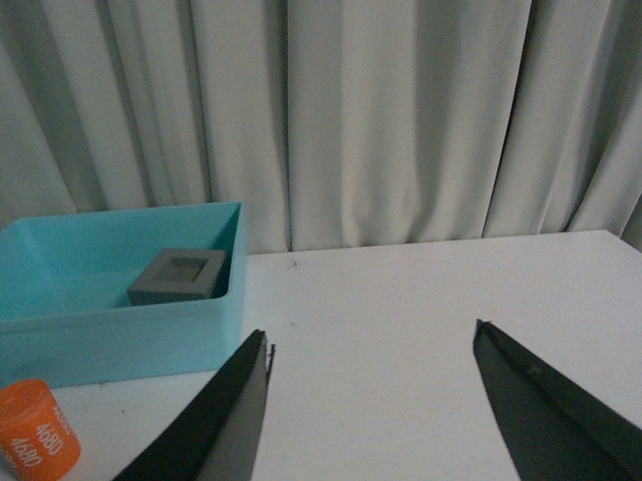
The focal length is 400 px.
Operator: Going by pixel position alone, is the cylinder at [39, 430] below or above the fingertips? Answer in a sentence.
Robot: In the 2D image, the cylinder at [39, 430] is below the fingertips.
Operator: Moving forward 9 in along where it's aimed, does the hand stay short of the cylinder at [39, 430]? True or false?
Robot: False
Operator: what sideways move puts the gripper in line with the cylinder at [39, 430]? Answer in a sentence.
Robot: Relative to the jaws, the side-to-side position of the cylinder at [39, 430] is 22.9 cm left.
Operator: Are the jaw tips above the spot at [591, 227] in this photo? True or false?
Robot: False.
